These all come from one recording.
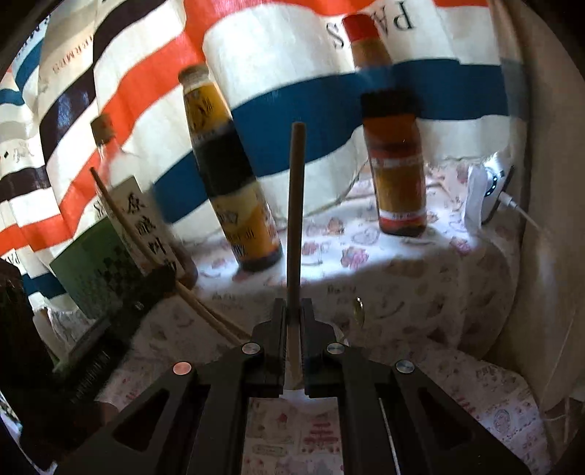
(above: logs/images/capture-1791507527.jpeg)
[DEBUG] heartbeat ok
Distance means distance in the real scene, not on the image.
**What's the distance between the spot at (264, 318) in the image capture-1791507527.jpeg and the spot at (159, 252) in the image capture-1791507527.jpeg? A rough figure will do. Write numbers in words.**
Fifteen centimetres.

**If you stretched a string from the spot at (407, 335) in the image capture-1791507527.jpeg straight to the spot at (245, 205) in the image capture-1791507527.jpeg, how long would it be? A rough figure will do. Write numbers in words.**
Twenty-seven centimetres.

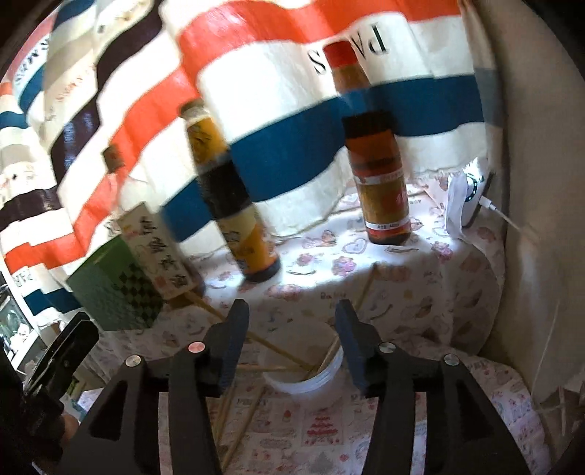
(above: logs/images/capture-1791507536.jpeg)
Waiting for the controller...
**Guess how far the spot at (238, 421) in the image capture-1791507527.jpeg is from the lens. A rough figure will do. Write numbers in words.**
Four centimetres.

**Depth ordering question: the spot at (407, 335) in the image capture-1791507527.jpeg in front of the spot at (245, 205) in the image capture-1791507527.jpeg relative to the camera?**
Nope.

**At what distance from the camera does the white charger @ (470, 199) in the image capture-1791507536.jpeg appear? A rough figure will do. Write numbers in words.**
Twenty-two centimetres.

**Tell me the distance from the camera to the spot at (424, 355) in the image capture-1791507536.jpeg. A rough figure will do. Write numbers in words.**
Twenty-six centimetres.

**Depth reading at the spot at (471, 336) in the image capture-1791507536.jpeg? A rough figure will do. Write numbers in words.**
Twenty-eight centimetres.

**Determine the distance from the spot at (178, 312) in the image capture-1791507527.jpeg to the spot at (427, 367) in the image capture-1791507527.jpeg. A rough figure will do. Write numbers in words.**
Thirty-four centimetres.

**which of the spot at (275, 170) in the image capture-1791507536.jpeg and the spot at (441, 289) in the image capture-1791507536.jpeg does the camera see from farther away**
The spot at (441, 289) in the image capture-1791507536.jpeg.

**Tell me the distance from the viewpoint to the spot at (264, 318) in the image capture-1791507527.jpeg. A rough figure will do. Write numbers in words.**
Twenty-five centimetres.

